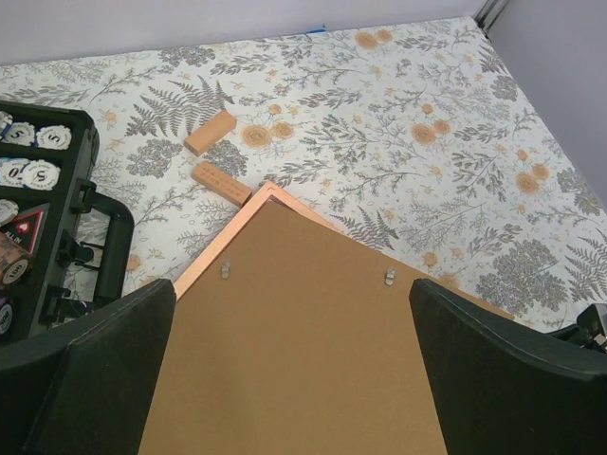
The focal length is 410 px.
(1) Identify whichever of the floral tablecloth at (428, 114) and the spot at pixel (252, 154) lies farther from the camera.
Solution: the floral tablecloth at (428, 114)
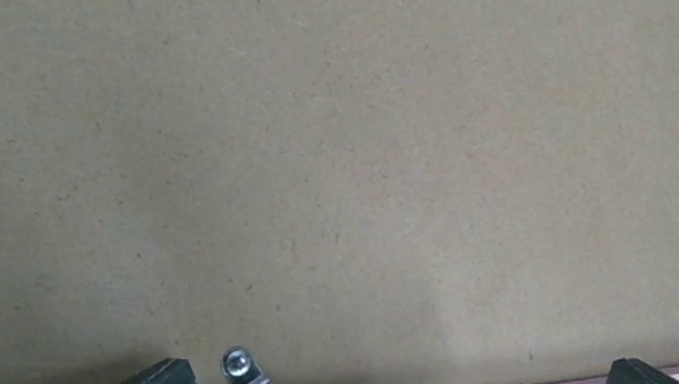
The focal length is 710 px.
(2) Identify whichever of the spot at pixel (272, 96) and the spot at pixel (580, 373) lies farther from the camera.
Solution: the spot at pixel (580, 373)
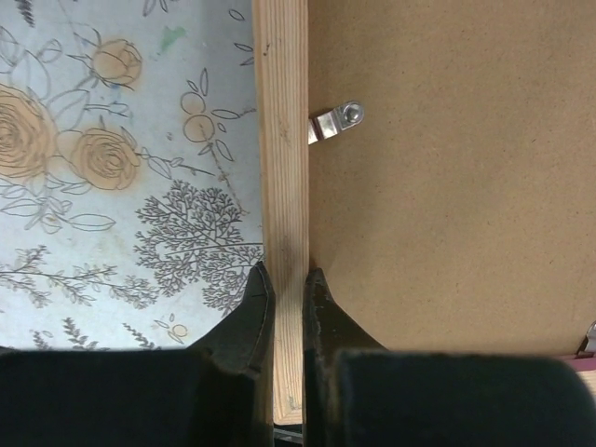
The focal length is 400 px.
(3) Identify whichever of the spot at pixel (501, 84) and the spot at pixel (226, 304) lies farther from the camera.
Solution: the spot at pixel (226, 304)
